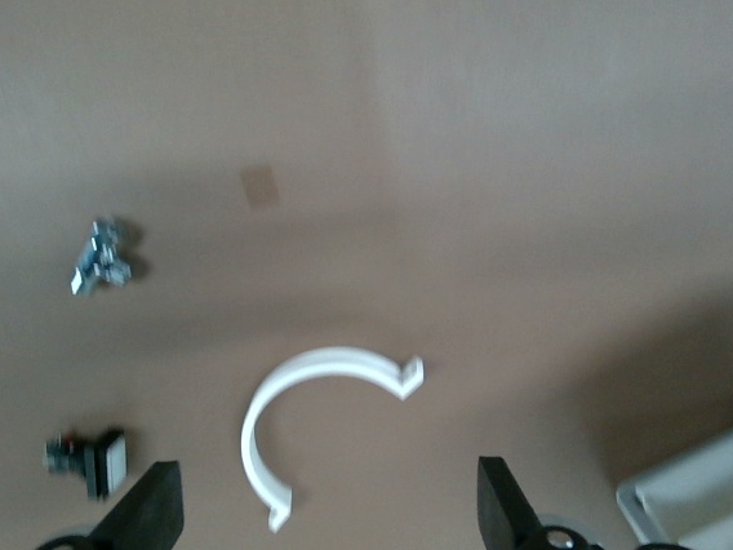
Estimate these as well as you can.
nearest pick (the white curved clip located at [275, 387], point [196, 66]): Point [196, 66].
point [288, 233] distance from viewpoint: 384 millimetres.
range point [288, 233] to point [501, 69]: 196 millimetres.
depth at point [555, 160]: 380 millimetres.
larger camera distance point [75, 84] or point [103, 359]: Point [103, 359].
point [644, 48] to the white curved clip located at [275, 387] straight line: 378 millimetres.
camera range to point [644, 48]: 361 millimetres.
